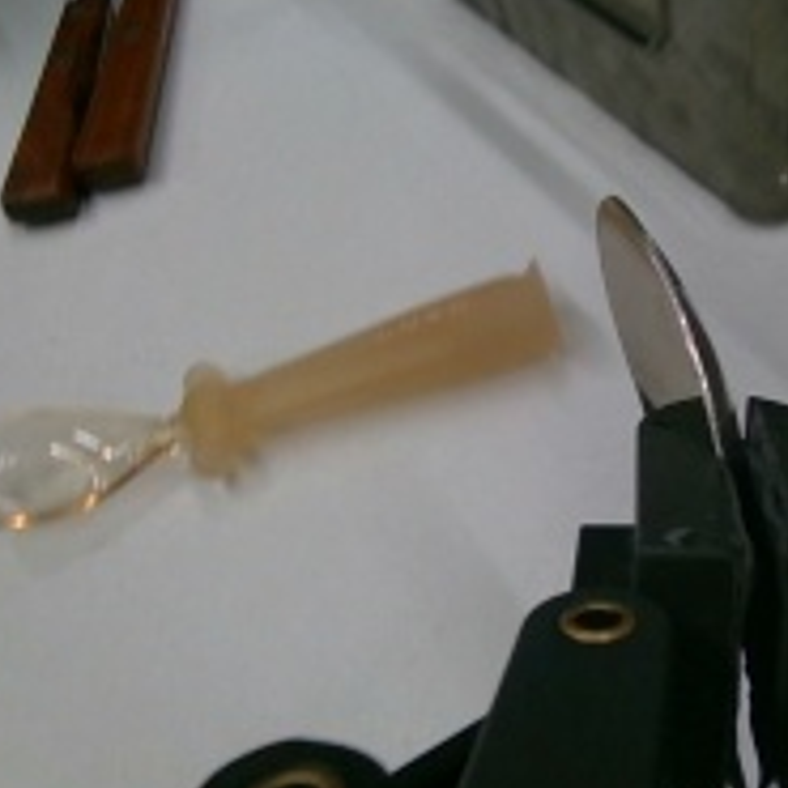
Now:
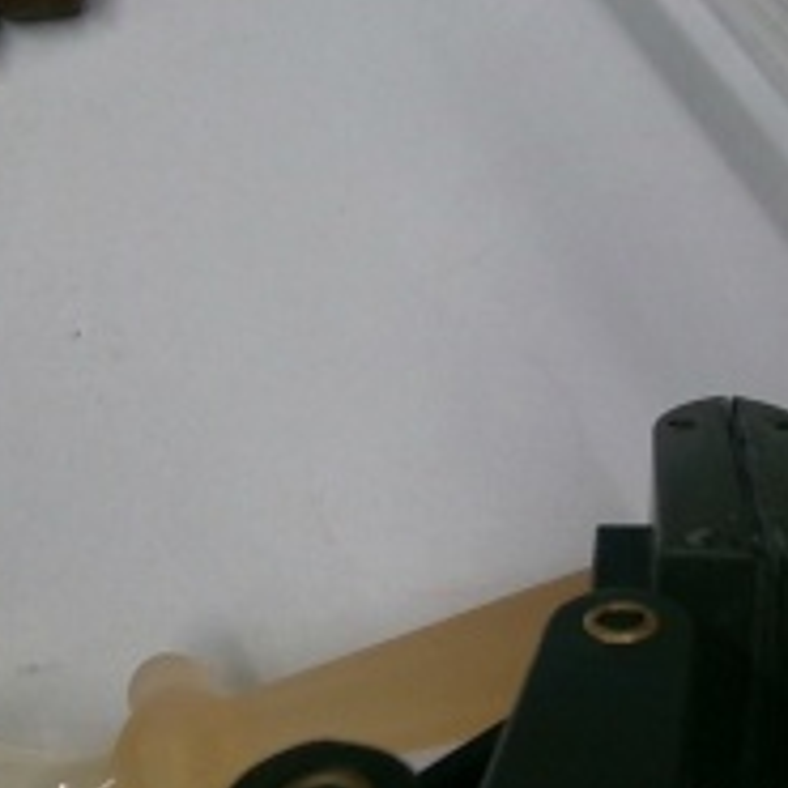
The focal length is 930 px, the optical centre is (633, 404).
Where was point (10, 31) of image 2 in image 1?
[98, 197]
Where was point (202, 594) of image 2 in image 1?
[214, 490]
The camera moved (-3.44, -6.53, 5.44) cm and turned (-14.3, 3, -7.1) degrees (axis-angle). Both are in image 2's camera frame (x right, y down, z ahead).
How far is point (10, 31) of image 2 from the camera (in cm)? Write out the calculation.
In image 1: (98, 197)
Lens distortion: small
With the camera's turn undone = (98, 197) rotated by (14.3, -3, 7.1) degrees = (19, -159)
Disparity in y = -159 - 31 = -190 px
Pixels from centre = -159 - 404 = -563 px
Depth = (focal length * move down - pixels from centre * move ahead) / disparity = (930 * (-6.53) - (-563) * 5.44) / (-190) = (-6072.9 - (-3062.72)) / (-190) = -3010.18 / (-190) = 15.8 cm
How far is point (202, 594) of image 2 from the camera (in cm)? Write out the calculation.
In image 1: (214, 490)
Lens distortion: small
With the camera's turn undone = (214, 490) rotated by (14.3, -3, 7.1) degrees = (154, 198)
Disparity in y = 198 - 594 = -396 px
Pixels from centre = 198 - 404 = -206 px
Depth = (focal length * move down - pixels from centre * move ahead) / disparity = (930 * (-6.53) - (-206) * 5.44) / (-396) = (-6072.9 - (-1120.64)) / (-396) = -4952.26 / (-396) = 12.5 cm
